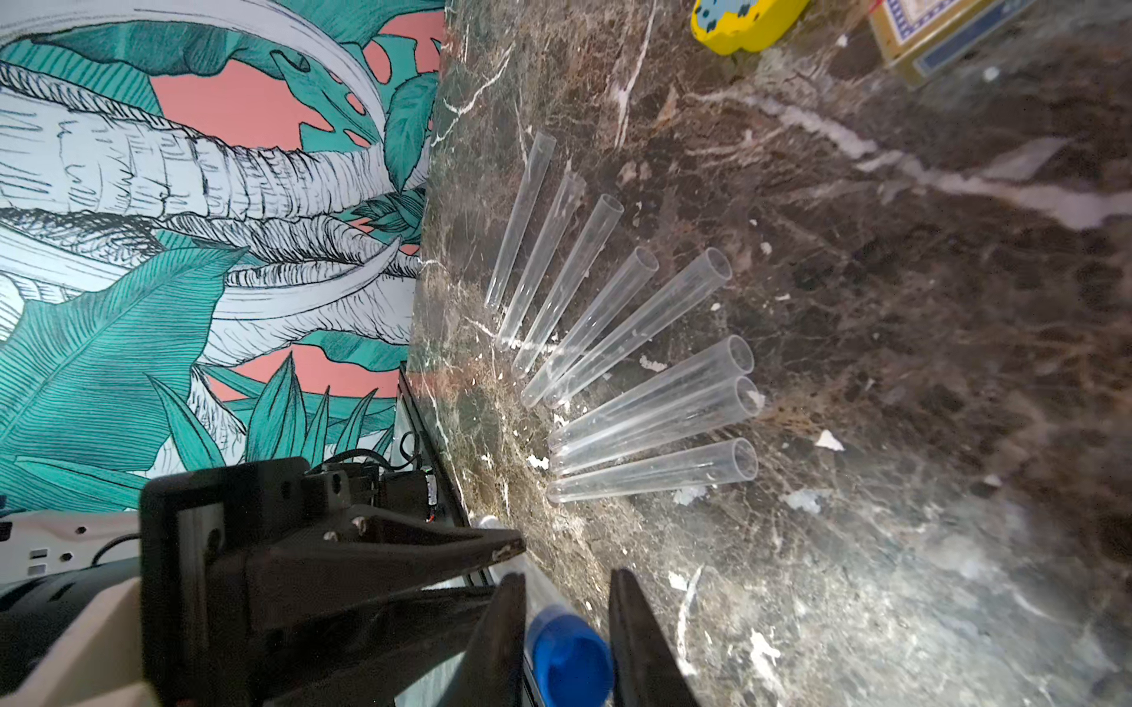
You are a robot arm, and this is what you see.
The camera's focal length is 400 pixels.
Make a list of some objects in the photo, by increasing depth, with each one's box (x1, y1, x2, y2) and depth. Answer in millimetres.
- clear plastic tube: [549, 377, 764, 475], 157 mm
- clear plastic tube: [548, 335, 754, 451], 161 mm
- clear plastic tube: [547, 438, 758, 503], 166 mm
- clear plastic tube: [545, 248, 732, 407], 166 mm
- clear plastic tube: [521, 246, 659, 408], 210 mm
- clear plastic tube: [513, 194, 624, 372], 232 mm
- clear plastic tube: [495, 171, 586, 348], 269 mm
- clear plastic tube: [485, 131, 557, 310], 304 mm

